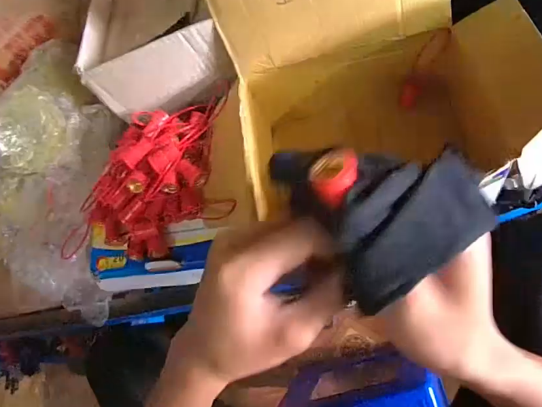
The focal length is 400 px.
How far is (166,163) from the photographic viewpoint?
342mm

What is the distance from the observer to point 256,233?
0.20m

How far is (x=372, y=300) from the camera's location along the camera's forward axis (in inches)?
6.57

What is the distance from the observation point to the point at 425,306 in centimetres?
17.4

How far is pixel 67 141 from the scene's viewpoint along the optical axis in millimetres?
394

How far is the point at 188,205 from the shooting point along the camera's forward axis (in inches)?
13.63
